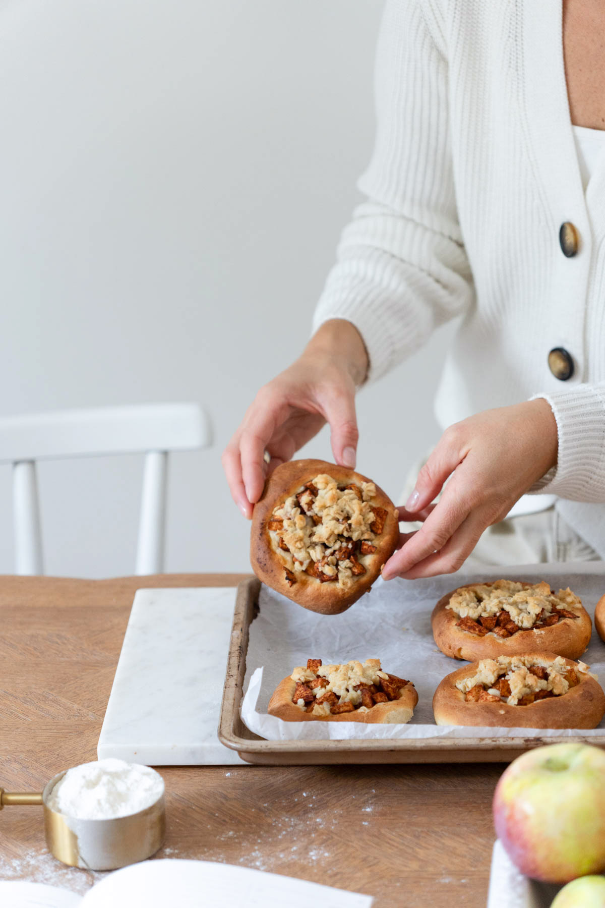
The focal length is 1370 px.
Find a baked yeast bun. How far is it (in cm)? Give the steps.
Location: (510, 620)
Opposite edges: (431, 620), (591, 622)
Size in pixels = sqrt((591 - 431)^2 + (622 - 620)^2) = 160 px
Actual size: about 11.6 cm
Depth = focal length * actual size / size in pixels = 1370 * 11.6 / 160 = 99.3 cm
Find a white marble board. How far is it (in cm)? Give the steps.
Location: (171, 679)
Opposite edges: (152, 764), (191, 590)
Size in pixels = sqrt((191 - 152)^2 + (764 - 590)^2) = 178 px
Actual size: about 12.7 cm
Depth = focal length * actual size / size in pixels = 1370 * 12.7 / 178 = 97.7 cm
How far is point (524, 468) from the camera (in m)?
0.987
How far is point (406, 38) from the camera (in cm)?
119.7
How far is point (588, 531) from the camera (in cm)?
118.0
